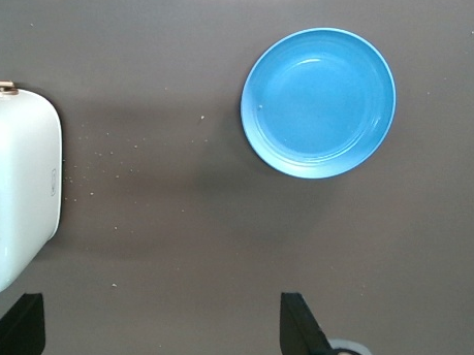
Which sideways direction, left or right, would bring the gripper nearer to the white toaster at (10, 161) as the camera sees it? Left
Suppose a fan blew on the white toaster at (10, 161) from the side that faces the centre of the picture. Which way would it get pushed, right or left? Left
